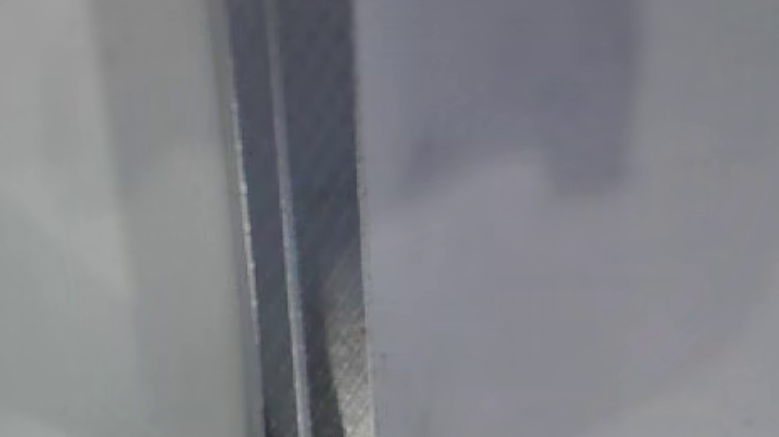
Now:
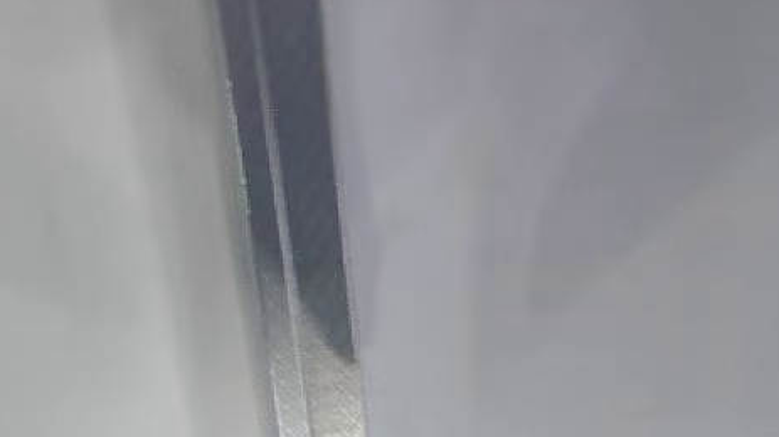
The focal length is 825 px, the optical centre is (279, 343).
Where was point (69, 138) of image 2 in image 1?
[8, 11]
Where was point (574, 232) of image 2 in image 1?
[656, 189]
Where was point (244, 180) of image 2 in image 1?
[240, 89]
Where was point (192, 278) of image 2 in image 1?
[164, 216]
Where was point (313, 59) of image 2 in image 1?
out of view
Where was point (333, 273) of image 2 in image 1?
[349, 221]
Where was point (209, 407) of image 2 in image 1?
[177, 391]
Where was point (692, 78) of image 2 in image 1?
out of view
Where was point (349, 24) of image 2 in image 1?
out of view
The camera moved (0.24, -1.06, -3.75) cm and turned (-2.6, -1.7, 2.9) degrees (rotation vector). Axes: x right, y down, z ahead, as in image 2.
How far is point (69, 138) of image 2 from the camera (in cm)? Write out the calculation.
Same point in image 1: (8, 11)
Lens distortion: small
With the camera's turn undone = (8, 11) rotated by (2.6, 1.7, -2.9) degrees = (12, -16)
Disparity in y = -16 - 138 = -154 px
Pixels from centre = -16 - 343 = -359 px
Depth = (focal length * move down - pixels from centre * move ahead) / disparity = (825 * (-1.06) - (-359) * (-3.75)) / (-154) = (-874.5 - 1346.25) / (-154) = -2220.75 / (-154) = 14.4 cm
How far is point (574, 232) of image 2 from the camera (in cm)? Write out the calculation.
Same point in image 1: (656, 189)
Lens distortion: small
With the camera's turn undone = (656, 189) rotated by (2.6, 1.7, -2.9) degrees = (681, 127)
Disparity in x = 681 - 574 = 107 px
Pixels from centre = 681 - 279 = 402 px
Depth = (focal length * move right - pixels from centre * move ahead) / disparity = (825 * 0.24 - 402 * (-3.75)) / 107 = (198 - (-1507.5)) / 107 = 1705.5 / 107 = 15.9 cm
